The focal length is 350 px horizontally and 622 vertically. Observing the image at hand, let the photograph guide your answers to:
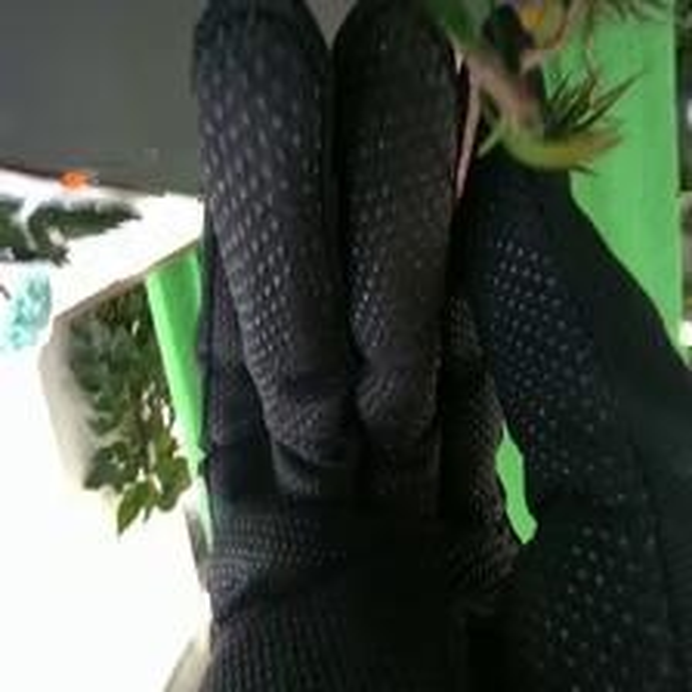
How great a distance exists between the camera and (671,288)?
1046 millimetres

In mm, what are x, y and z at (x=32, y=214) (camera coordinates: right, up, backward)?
(-173, 40, -189)

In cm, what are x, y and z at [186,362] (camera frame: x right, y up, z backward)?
(-71.8, -4.8, -153.8)

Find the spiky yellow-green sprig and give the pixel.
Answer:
(560, 152)

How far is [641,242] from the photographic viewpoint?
104.4 cm

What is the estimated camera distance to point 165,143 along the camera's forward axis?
0.609 ft

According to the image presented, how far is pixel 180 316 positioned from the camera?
4.995 ft

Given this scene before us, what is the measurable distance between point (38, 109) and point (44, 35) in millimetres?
34

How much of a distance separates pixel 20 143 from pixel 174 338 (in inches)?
59.57

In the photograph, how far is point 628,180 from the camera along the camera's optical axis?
3.425 feet

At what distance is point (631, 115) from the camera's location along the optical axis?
1.043 m

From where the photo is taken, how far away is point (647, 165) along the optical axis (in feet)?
3.430

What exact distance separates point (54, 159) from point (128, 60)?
0.066m

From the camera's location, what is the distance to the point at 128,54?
0.401ft
